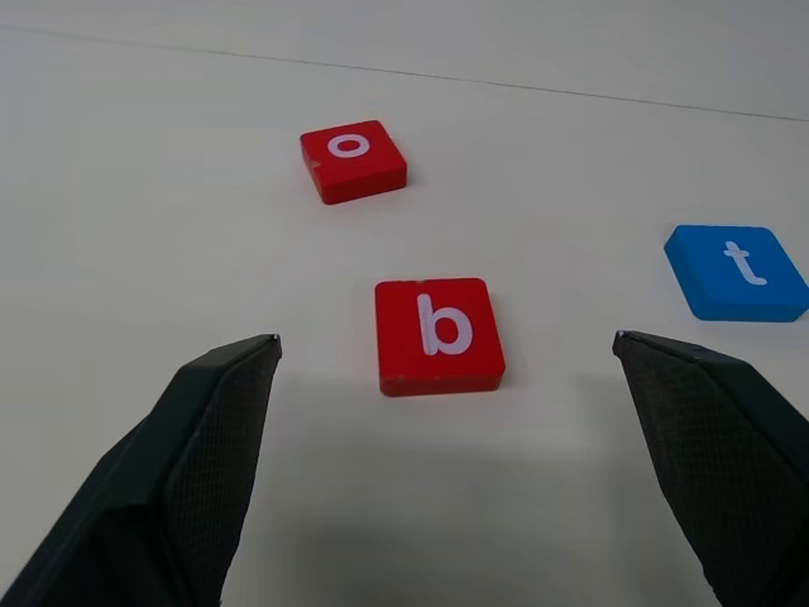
What's the grasp width for the red square tile near (x=436, y=329) in centimetres? A rough figure will do. Answer: Around 3 cm.
Work out how far the red square tile near (x=436, y=329) is from the camera's viewpoint. [centimetres] A rough figure will do. Answer: Around 13 cm.
